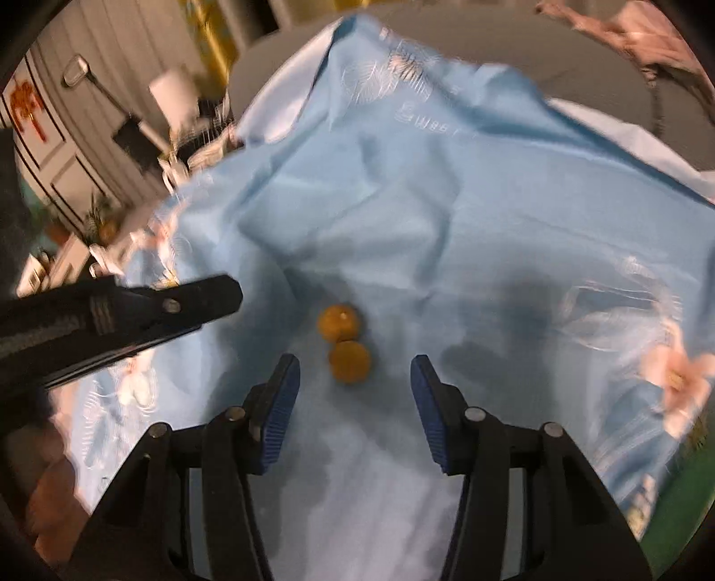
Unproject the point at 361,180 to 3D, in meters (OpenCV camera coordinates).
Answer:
(0.002, -0.110, 0.253)

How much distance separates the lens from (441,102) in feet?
0.95

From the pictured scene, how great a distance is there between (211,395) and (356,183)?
224 mm

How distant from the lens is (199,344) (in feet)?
0.64

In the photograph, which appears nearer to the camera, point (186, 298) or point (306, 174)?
point (186, 298)

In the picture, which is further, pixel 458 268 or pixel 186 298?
pixel 458 268

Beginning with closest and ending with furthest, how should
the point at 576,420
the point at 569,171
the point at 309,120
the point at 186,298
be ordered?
the point at 186,298 < the point at 576,420 < the point at 569,171 < the point at 309,120

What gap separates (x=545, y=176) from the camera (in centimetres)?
22.4

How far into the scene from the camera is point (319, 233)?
0.713ft

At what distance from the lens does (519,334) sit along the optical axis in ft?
0.48

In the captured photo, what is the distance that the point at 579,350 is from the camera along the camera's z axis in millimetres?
127

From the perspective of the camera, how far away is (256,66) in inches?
13.88

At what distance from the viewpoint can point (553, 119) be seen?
229mm

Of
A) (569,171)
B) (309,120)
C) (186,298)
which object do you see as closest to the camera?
(186,298)

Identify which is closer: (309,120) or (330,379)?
(330,379)

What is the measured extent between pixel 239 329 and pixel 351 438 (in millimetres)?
99

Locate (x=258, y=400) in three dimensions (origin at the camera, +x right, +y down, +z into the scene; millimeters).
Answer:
(-35, 37, 85)

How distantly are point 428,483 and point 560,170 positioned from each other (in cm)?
32.7

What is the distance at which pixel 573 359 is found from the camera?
12.8 centimetres

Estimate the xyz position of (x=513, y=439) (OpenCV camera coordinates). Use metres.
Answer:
(0.048, 0.046, 0.067)

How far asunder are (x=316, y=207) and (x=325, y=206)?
10mm

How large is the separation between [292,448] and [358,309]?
10.2 centimetres

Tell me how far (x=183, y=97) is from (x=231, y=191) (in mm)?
803
